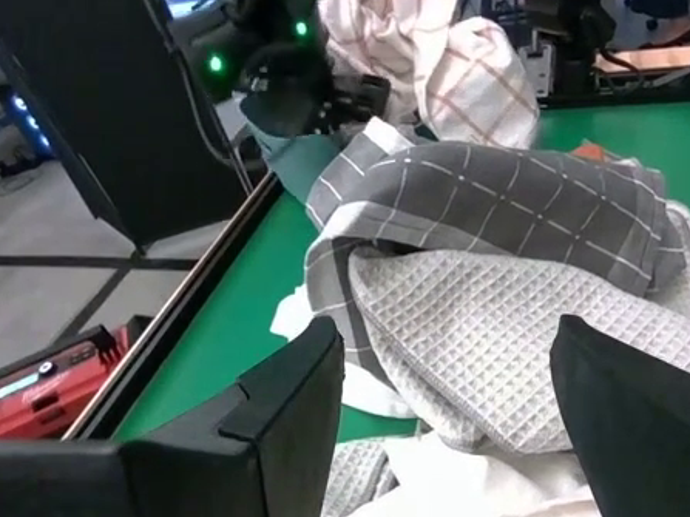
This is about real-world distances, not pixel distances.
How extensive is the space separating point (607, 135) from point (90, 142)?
1815 millimetres

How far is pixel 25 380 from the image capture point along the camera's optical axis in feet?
3.872

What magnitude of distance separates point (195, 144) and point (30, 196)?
1626 millimetres

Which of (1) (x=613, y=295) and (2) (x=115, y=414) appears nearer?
(1) (x=613, y=295)

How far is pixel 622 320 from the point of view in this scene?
0.275 metres

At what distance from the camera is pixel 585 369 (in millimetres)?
83

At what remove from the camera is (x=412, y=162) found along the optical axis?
273 millimetres

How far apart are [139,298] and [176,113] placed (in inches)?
27.31

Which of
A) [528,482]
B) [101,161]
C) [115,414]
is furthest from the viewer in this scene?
[101,161]

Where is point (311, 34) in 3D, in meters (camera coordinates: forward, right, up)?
(0.453, -0.029, 0.202)

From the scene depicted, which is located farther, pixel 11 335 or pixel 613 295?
pixel 11 335

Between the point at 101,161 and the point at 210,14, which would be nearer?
the point at 210,14

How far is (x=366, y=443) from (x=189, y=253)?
6.122 feet

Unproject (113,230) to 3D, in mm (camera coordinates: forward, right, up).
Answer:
(2426, -1058, 129)

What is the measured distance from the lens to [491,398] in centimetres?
25.3

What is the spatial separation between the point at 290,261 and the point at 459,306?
291 millimetres

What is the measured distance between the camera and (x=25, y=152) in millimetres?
3208

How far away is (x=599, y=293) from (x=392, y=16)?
366 mm

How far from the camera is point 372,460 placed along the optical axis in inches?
12.85

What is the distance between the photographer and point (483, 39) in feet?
1.628

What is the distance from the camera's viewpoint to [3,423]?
3.697 feet

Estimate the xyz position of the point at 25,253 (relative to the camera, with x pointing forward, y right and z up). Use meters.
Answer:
(2.472, -1.468, 0.023)

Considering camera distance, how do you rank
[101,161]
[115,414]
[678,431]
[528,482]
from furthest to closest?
[101,161], [115,414], [528,482], [678,431]
